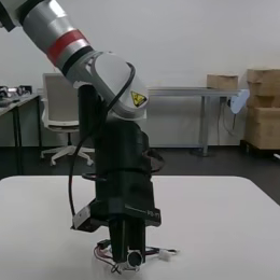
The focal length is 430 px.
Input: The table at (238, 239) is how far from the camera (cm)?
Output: 79.3 cm.
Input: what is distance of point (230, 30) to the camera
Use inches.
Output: 198.5 in.
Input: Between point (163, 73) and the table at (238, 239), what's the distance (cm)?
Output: 437.9 cm.
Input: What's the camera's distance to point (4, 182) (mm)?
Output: 1169 mm.
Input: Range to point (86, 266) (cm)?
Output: 66.4 cm.
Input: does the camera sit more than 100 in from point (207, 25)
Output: Yes.
